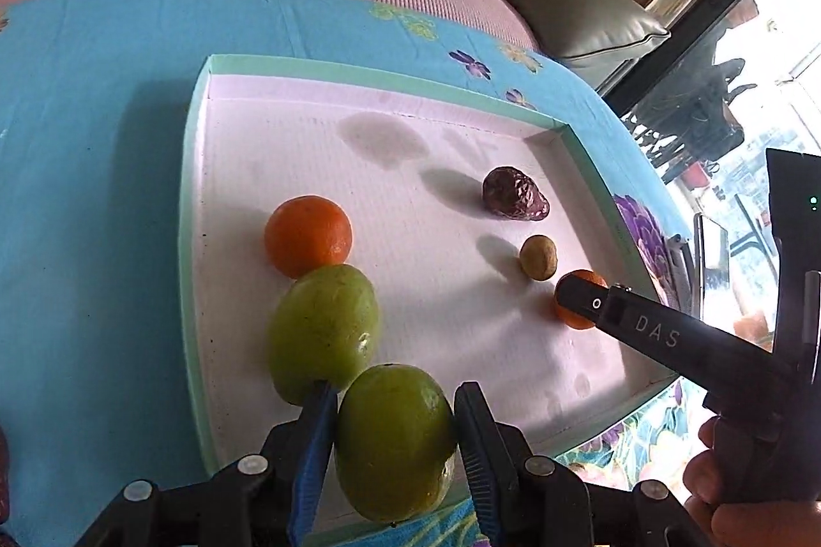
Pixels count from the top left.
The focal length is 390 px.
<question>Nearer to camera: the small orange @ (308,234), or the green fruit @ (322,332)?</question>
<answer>I'd say the green fruit.</answer>
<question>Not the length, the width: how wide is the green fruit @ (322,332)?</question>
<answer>About 40 millimetres across.</answer>
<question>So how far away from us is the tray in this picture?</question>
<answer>Around 237 millimetres.</answer>
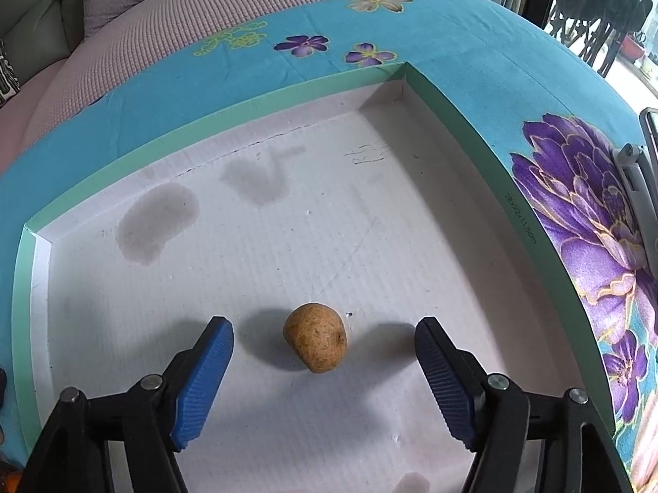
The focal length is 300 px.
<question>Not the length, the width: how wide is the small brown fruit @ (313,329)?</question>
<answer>About 21 millimetres across.</answer>
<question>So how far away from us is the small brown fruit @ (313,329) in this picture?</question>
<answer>Around 108 millimetres.</answer>
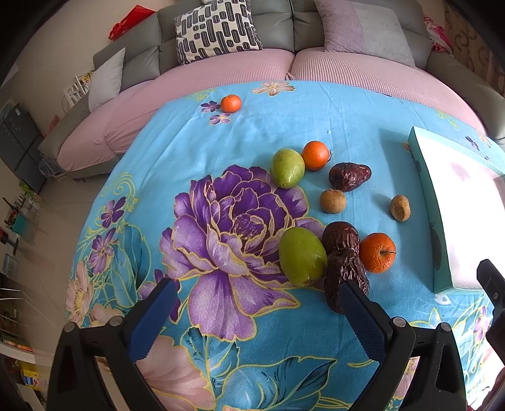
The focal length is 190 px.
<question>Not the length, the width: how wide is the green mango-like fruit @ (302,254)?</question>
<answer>About 38 millimetres across.</answer>
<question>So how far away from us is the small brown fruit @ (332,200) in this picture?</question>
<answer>Around 174 millimetres.</answer>
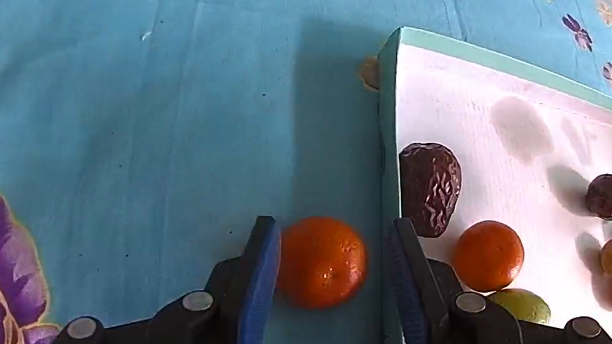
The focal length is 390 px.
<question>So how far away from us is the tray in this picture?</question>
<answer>Around 254 millimetres.</answer>
